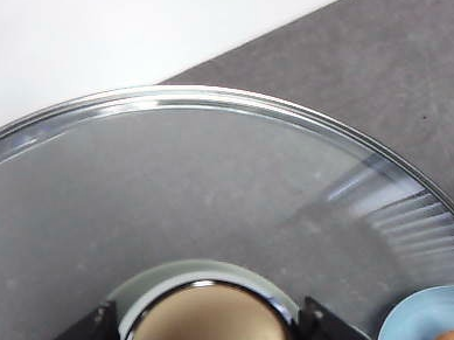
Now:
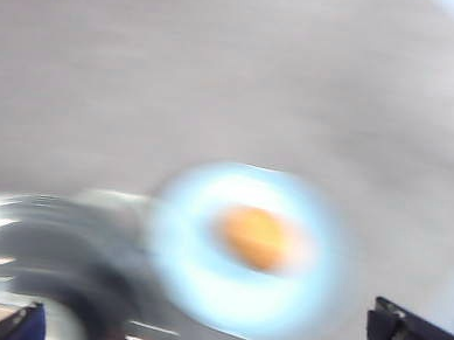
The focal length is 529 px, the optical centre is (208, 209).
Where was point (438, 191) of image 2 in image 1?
out of view
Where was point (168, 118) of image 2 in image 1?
[378, 238]
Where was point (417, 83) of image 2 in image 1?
out of view
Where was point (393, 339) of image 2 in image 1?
on the gripper
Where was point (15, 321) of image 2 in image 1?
on the gripper
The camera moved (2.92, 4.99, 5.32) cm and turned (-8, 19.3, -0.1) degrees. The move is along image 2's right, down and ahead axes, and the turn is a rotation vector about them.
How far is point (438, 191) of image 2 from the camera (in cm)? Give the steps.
Same point in image 1: out of view, so can't triangulate
Depth by eye ≈ 68.5 cm
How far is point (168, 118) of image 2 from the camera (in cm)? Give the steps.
Same point in image 1: (378, 238)
Lens distortion: small
Without the rotation = (378, 238) rotated by (8, -19.3, 0.1) degrees = (194, 164)
Disparity in y = 164 - 118 = 46 px
Pixels from centre = 164 - 209 = -45 px
Depth = (focal length * move down - pixels from centre * move ahead) / disparity = (529 * 4.99 - (-45) * 5.32) / 46 = (2639.71 - (-239.4)) / 46 = 2879.11 / 46 = 62.6 cm
